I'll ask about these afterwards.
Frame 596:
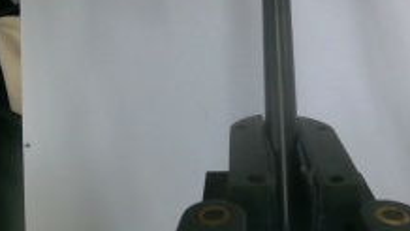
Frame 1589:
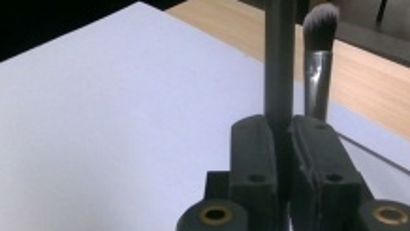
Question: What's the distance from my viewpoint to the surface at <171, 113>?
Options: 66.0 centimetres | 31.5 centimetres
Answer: 31.5 centimetres

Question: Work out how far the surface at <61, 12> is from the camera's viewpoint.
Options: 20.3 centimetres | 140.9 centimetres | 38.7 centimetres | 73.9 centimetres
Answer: 73.9 centimetres

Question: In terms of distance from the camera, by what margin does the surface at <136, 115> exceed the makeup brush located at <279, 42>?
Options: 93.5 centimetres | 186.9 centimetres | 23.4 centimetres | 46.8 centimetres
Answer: 23.4 centimetres

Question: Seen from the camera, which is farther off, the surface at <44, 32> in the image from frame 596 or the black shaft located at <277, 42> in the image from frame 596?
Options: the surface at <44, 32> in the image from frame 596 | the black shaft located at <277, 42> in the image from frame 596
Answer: the surface at <44, 32> in the image from frame 596

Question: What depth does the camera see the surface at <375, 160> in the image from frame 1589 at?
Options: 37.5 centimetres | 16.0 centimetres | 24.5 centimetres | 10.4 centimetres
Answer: 24.5 centimetres

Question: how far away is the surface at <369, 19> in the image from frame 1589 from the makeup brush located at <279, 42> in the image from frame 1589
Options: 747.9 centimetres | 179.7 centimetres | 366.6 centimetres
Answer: 179.7 centimetres

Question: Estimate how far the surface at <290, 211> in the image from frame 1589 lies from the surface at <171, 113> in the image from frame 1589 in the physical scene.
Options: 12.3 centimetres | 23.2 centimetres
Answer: 23.2 centimetres

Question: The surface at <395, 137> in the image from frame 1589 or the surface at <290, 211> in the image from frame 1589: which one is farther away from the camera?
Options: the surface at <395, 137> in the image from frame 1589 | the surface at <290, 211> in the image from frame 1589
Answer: the surface at <395, 137> in the image from frame 1589

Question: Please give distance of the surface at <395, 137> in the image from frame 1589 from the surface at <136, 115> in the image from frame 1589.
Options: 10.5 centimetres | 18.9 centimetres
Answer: 18.9 centimetres

